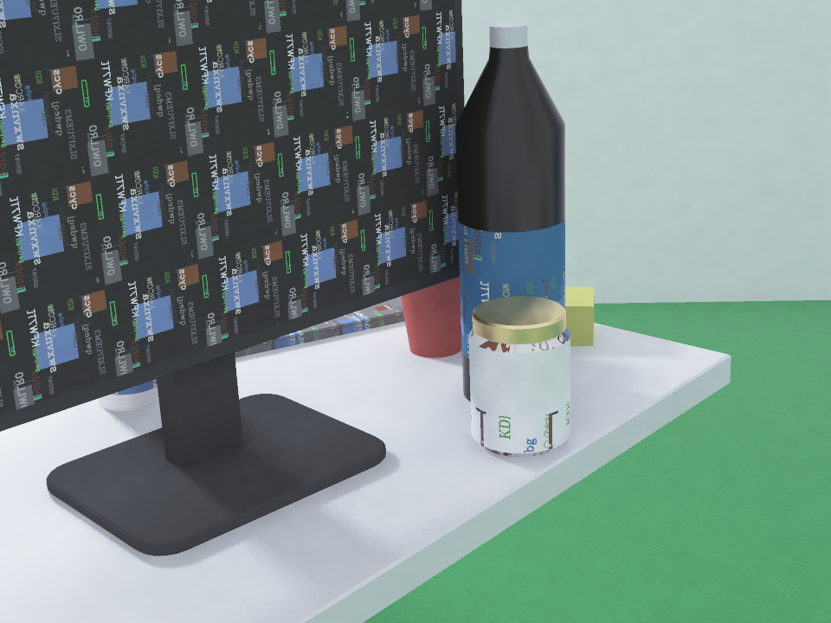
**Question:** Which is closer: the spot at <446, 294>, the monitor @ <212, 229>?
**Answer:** monitor @ <212, 229>

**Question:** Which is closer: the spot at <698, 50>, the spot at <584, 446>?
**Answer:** spot at <584, 446>

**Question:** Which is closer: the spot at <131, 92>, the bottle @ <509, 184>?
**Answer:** spot at <131, 92>

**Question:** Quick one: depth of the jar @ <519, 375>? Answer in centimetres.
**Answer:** 94

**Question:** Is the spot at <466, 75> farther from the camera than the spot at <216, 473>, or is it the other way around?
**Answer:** spot at <466, 75>

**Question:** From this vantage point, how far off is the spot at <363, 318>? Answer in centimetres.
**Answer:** 125

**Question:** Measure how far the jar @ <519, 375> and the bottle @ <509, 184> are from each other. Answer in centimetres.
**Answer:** 15

